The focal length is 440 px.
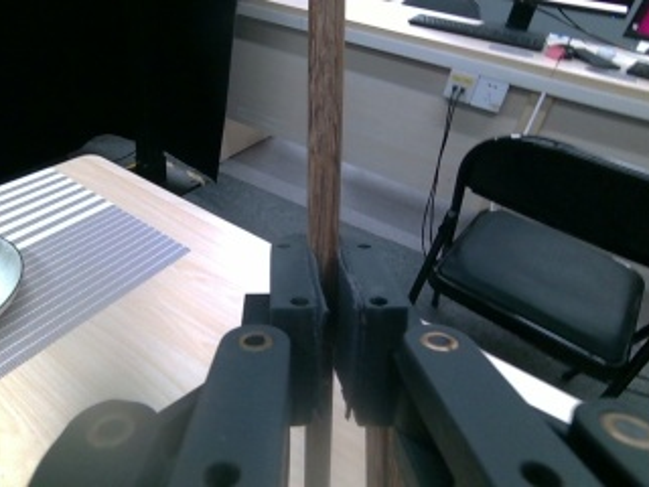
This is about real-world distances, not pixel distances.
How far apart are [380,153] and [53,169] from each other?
3.959 ft

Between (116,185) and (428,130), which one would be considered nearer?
(116,185)

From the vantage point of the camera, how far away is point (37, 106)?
1.442 meters

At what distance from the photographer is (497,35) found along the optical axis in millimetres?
1393

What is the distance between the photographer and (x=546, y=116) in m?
1.303

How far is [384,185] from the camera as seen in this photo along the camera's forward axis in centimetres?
212.3

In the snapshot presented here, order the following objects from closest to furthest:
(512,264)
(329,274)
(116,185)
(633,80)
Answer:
(329,274) → (116,185) → (512,264) → (633,80)

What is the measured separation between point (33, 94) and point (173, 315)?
1.403 m

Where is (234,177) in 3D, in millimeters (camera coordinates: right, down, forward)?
(-415, -301, 1982)

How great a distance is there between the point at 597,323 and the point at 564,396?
53.2 cm

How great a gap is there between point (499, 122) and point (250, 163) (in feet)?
3.767

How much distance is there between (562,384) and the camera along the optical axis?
1.297 m

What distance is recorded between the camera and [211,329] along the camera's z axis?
1.466 feet

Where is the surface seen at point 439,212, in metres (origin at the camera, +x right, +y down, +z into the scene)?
(0.412, -0.115, 1.655)

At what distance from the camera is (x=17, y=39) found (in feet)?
4.232

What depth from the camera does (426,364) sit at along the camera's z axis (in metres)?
0.067

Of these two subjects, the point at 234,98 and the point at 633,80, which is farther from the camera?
the point at 234,98

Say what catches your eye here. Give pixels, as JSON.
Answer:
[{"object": "chopstick", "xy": [325, 120]}]
